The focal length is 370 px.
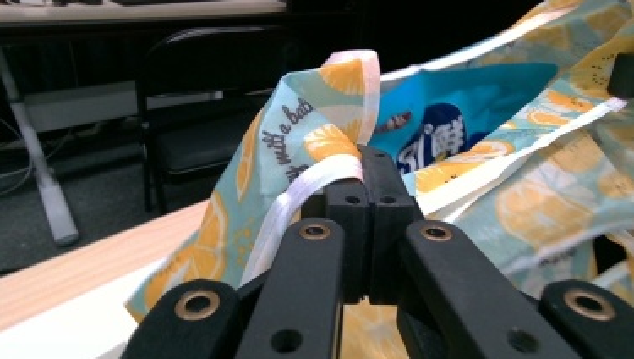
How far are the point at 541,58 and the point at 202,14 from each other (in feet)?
3.466

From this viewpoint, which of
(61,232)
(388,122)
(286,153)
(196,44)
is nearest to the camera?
(286,153)

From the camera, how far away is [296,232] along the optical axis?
7.6cm

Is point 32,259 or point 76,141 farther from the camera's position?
point 76,141

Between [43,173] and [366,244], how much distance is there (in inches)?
67.42

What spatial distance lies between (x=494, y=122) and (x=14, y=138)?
203.2 cm

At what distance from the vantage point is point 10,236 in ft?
4.212

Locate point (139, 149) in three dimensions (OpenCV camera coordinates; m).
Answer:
(-0.871, -0.146, 1.819)

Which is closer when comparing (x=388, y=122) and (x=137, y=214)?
(x=388, y=122)

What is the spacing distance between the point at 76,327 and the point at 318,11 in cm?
116.8

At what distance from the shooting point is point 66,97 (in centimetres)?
138.7

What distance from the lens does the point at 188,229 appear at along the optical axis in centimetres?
46.5

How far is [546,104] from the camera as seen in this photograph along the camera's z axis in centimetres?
21.1

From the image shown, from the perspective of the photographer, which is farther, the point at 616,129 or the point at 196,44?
the point at 196,44

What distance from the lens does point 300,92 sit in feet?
0.413

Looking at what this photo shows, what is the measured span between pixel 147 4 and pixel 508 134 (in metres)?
1.219

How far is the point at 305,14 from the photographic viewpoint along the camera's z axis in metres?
1.201

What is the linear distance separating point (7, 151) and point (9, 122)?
192 millimetres

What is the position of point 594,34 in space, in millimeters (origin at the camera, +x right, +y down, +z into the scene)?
(162, -84, 206)

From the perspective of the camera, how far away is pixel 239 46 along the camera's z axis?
34.11 inches

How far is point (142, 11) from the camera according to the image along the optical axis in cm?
104.2

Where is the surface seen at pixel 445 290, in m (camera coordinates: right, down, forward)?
(0.021, 0.018, 0.060)

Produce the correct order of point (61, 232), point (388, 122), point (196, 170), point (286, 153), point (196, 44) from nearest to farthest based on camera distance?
point (286, 153) → point (388, 122) → point (196, 44) → point (196, 170) → point (61, 232)
